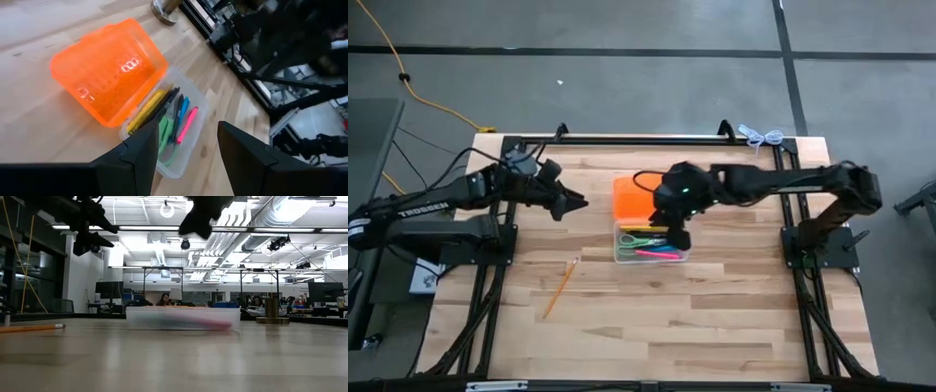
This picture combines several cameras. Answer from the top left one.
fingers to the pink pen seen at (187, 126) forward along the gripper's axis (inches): 9
